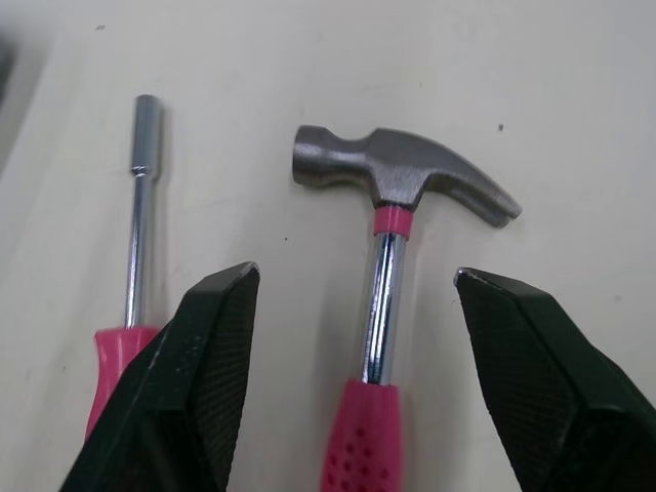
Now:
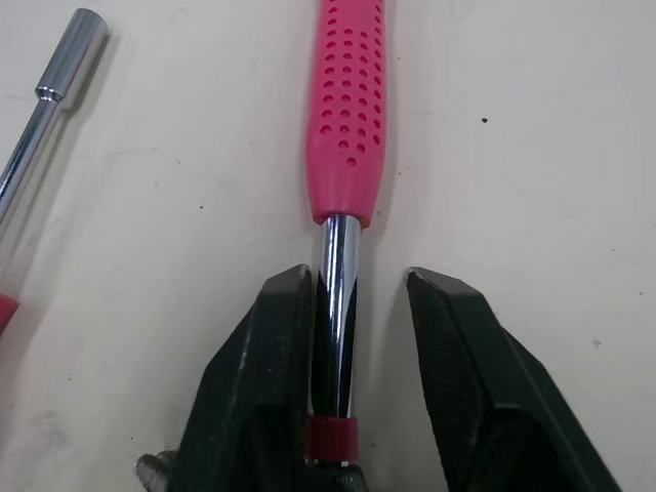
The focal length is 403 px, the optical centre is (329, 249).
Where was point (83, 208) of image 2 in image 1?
[192, 253]
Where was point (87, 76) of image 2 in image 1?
[160, 147]
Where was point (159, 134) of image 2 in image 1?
[231, 181]
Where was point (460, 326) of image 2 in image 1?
on the gripper
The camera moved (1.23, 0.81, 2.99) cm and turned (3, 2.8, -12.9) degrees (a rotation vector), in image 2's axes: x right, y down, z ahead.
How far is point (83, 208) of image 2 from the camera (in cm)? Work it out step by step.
Match in image 1: (192, 253)
Lens distortion: small
Corrected for the turn = (192, 253) rotated by (-3, -2.8, 12.9) degrees = (170, 241)
Shift in x = 170 - 83 = 87 px
Pixels from centre = 170 - 329 = -159 px
Depth = (focal length × move right - pixels from centre × move ahead) / shift = (403 × 1.23 - (-159) × 2.99) / 87 = (495.69 - (-475.41)) / 87 = 971.1 / 87 = 11.2 cm
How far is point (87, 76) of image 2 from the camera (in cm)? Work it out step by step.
Match in image 1: (160, 147)
Lens distortion: small
Corrected for the turn = (160, 147) rotated by (-3, -2.8, 12.9) degrees = (164, 130)
Shift in x = 164 - 87 = 77 px
Pixels from centre = 164 - 329 = -165 px
Depth = (focal length × move right - pixels from centre × move ahead) / shift = (403 × 1.23 - (-165) × 2.99) / 77 = (495.69 - (-493.35)) / 77 = 989.04 / 77 = 12.8 cm
